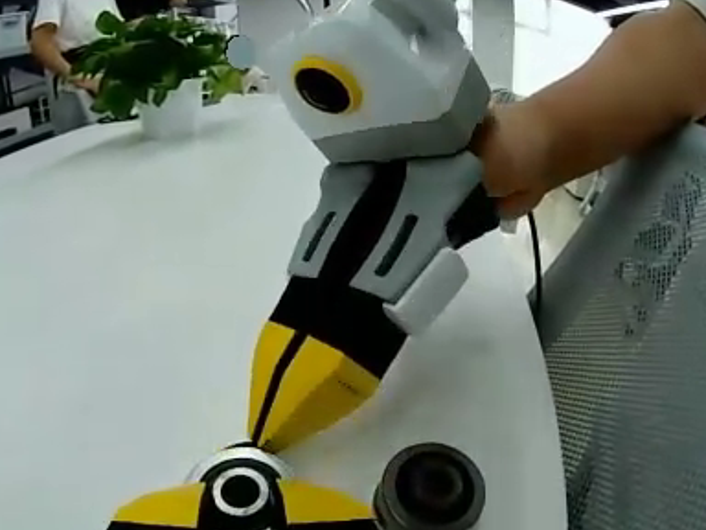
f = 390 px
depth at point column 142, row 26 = 23.2 inches
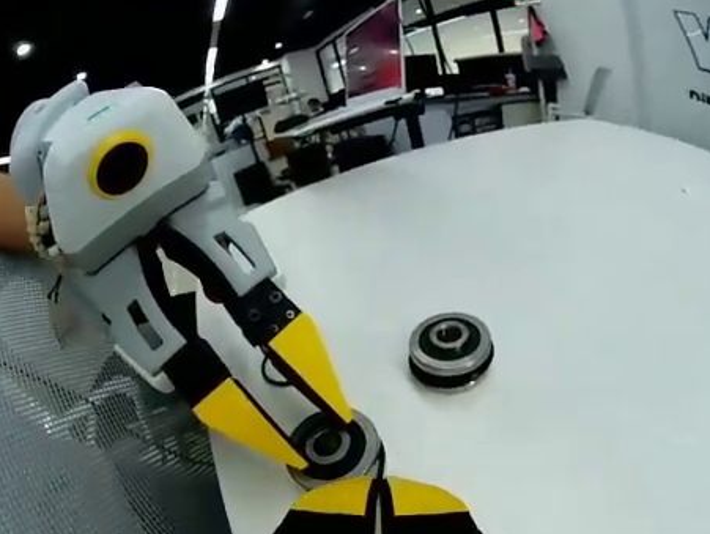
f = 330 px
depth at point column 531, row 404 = 5.0 inches
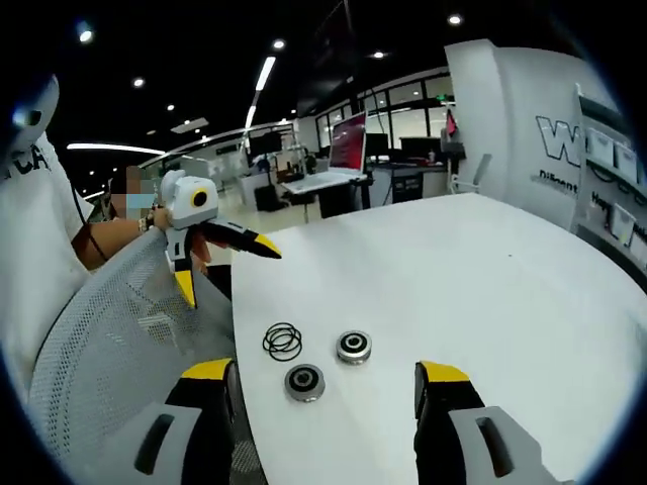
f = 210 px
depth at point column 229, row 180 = 160.3 inches
